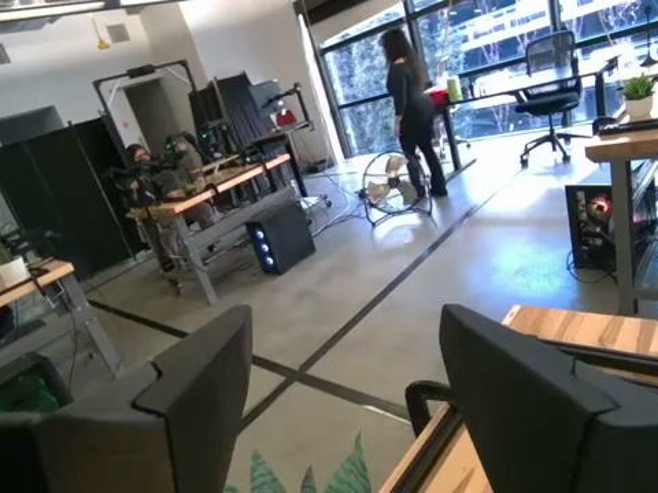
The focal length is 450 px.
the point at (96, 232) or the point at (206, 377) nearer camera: The point at (206, 377).
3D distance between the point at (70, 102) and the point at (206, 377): 613cm.
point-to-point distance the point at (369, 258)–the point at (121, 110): 360cm.
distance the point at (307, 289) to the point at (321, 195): 225cm.
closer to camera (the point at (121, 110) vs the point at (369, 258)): The point at (369, 258).
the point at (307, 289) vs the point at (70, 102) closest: The point at (307, 289).
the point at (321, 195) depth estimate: 547cm.
